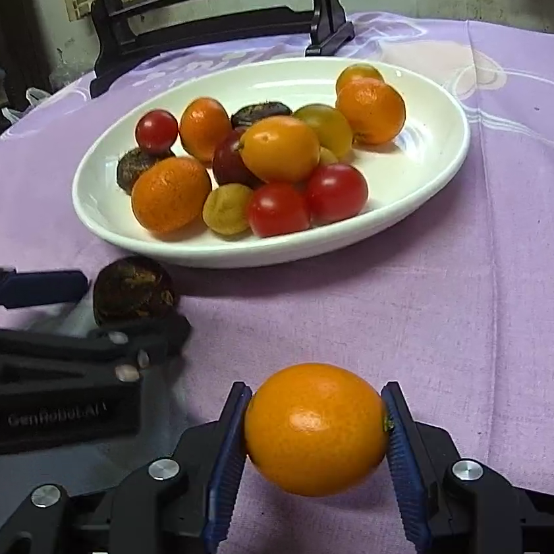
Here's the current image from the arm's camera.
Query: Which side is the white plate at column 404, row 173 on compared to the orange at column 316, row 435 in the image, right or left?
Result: Right
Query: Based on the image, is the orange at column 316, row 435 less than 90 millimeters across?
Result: Yes
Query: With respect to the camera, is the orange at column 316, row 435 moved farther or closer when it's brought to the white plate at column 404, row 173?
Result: Farther
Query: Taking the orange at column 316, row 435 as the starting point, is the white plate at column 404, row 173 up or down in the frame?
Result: Up
